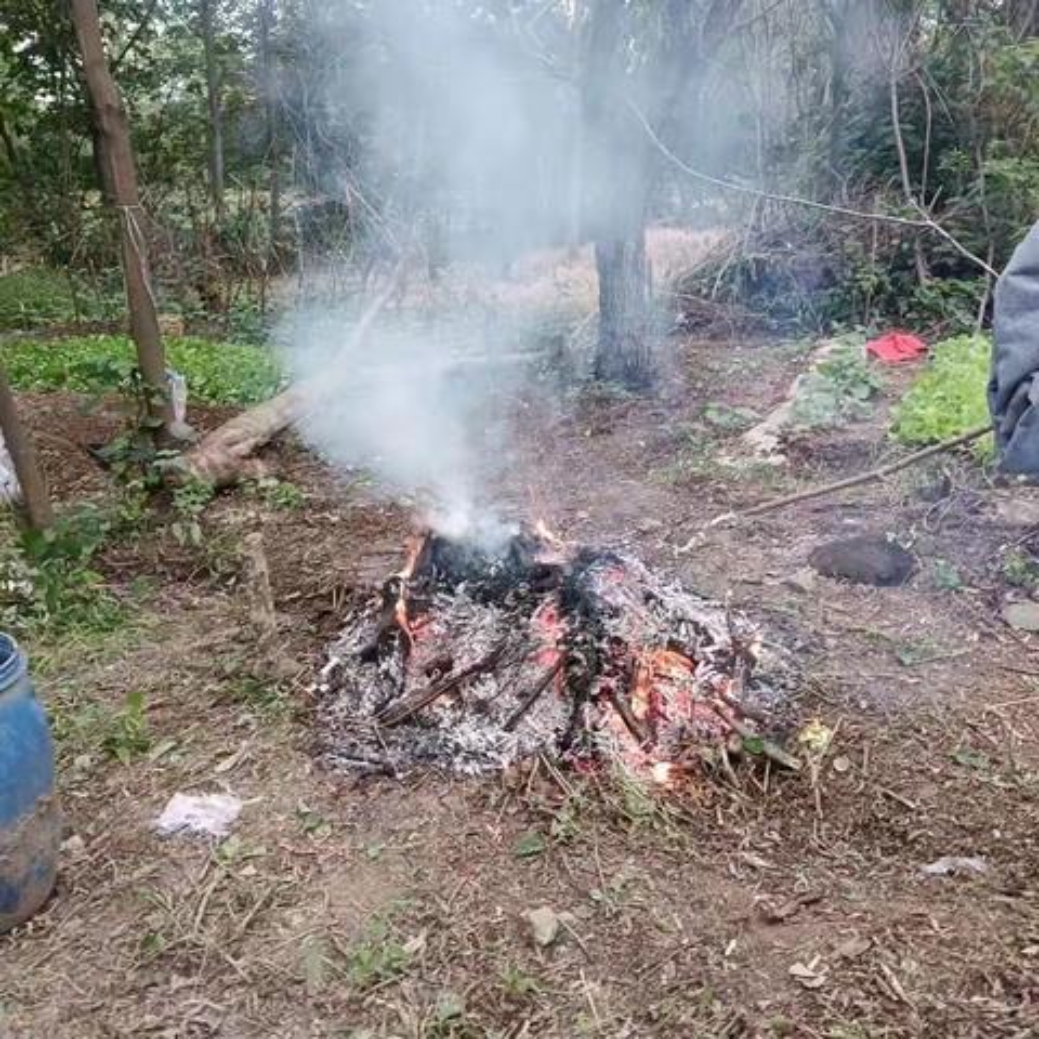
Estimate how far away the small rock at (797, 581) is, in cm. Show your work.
Edge pixels: (781, 581), (817, 581)
Real size ≈ 16.0 cm
Size in pixels = 817 - 781 = 36 px
Focal length ≈ 1000 px
Depth = focal length * real size / size in pixels = 1000 * 16.0 / 36 = 444.4 cm
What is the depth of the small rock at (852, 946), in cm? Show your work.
Edge pixels: (837, 957), (869, 939)
Real size ≈ 9.2 cm
Size in pixels = sqrt((869 - 837)^2 + (957 - 939)^2) = 37 px
Depth = focal length * real size / size in pixels = 1000 * 9.2 / 37 = 248.6 cm
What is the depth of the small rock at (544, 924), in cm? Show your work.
Edge pixels: (542, 906), (542, 948)
Real size ≈ 11.0 cm
Size in pixels = 948 - 906 = 42 px
Depth = focal length * real size / size in pixels = 1000 * 11.0 / 42 = 261.9 cm
